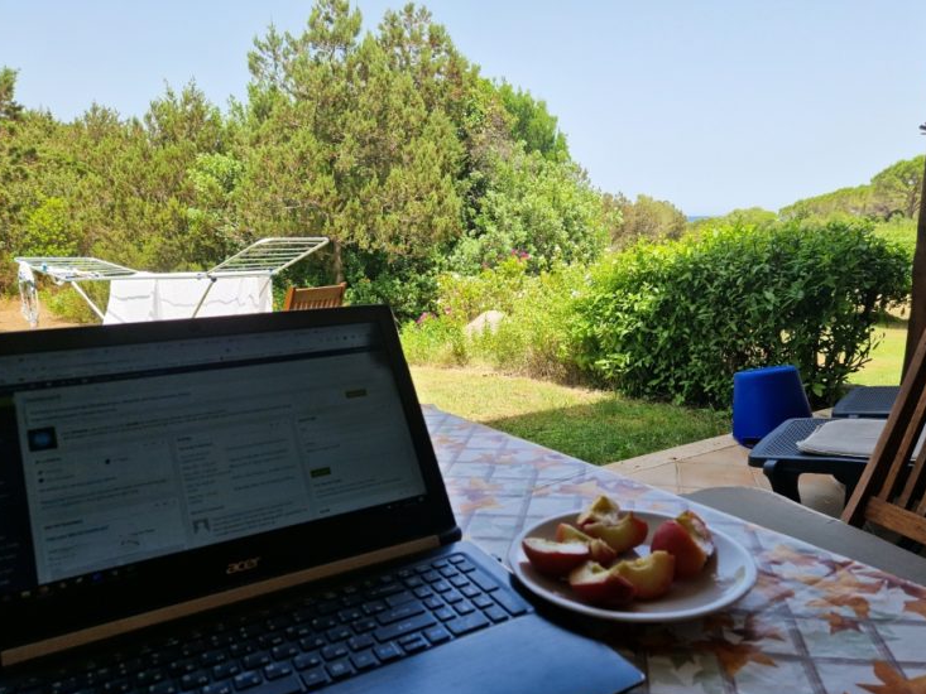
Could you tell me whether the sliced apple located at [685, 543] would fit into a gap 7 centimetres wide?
Yep
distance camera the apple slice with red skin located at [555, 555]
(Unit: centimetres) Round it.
82 centimetres
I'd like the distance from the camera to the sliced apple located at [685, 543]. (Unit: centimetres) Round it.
84 centimetres
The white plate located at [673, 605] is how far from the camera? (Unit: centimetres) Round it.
79 centimetres
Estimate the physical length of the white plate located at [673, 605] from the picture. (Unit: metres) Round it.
0.21 metres
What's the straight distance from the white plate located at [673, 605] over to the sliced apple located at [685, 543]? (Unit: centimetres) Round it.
6 centimetres
